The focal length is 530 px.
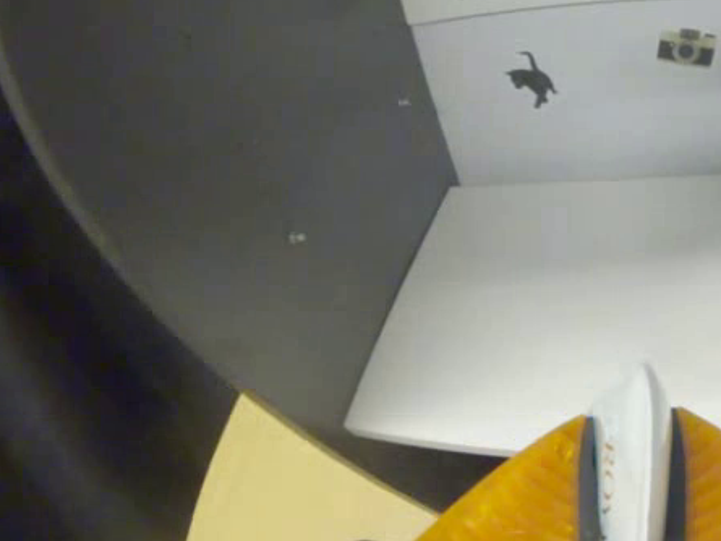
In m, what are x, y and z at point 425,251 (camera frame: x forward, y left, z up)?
(0.405, -0.050, 0.016)

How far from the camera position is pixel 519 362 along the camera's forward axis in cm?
29.2

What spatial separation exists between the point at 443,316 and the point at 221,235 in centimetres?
16.3

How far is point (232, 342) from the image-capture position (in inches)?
10.04

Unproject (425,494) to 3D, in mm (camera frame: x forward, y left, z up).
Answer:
(381, -30, -196)

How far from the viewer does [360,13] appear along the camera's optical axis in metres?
0.328

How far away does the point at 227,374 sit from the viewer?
251 mm

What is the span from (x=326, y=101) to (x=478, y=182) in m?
0.208

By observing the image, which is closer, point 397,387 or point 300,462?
point 397,387

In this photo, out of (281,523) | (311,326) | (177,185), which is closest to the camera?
(177,185)

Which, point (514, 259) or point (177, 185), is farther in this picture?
point (514, 259)

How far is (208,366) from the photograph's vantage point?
243 millimetres

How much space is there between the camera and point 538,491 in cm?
10.0

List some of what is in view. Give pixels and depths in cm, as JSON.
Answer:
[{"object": "white back panel", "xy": [619, 99], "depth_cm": 34.8}, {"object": "cat", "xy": [532, 81], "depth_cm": 37.3}, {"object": "open cabinet", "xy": [196, 65], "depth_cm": 22.6}, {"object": "white bottom shelf", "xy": [650, 306], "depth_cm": 27.7}]

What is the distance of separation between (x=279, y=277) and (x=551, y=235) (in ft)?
0.652

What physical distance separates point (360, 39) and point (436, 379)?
0.827 feet

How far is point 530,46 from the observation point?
0.351m

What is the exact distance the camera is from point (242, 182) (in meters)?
0.261
